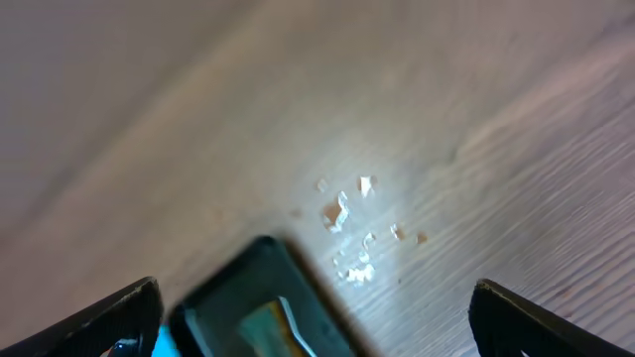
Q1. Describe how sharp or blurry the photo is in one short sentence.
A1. The photo is soft and blurry, especially toward the edges.

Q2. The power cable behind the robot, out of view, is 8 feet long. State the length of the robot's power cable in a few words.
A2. 8 feet

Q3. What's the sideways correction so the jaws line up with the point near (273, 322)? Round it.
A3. left: 5cm

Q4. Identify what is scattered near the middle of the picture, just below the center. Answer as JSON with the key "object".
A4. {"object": "drops of clear liquid"}

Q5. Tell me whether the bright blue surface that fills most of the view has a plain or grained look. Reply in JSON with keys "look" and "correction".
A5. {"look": "grained", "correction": "The surface is brown, not bright blue."}

